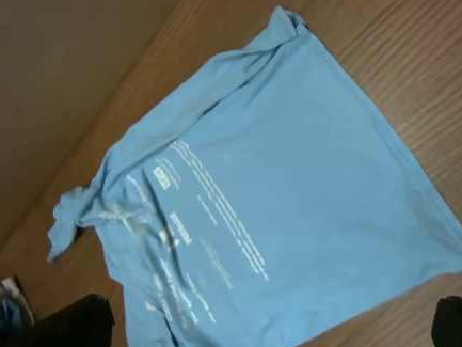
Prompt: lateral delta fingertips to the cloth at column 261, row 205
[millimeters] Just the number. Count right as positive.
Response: -17

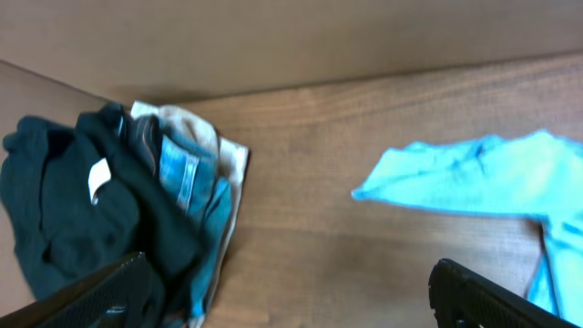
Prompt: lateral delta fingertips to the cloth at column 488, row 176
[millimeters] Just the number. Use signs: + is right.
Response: 153

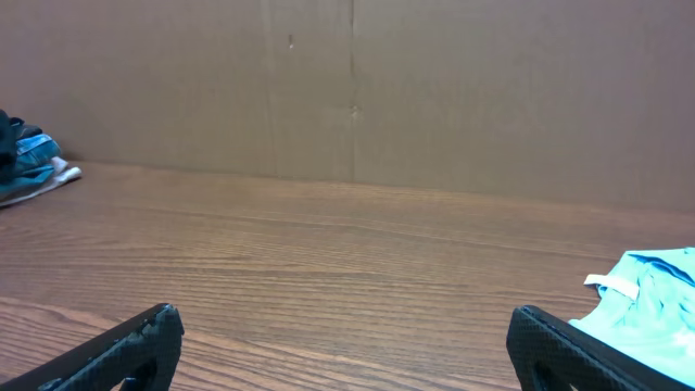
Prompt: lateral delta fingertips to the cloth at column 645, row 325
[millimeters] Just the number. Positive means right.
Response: 284

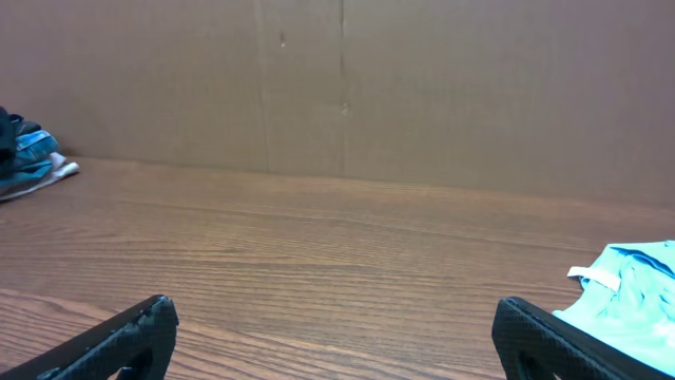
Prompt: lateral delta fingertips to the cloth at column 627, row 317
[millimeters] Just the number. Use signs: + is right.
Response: 283

